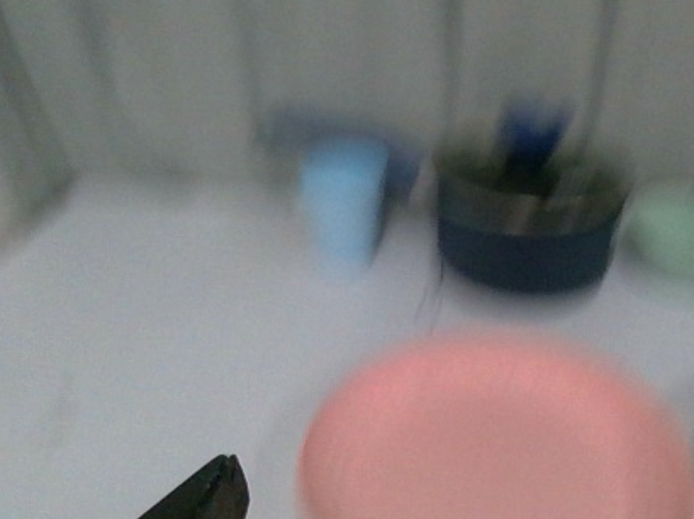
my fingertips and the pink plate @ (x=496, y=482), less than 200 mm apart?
no
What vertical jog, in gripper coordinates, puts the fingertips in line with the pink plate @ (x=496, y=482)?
down 213 mm
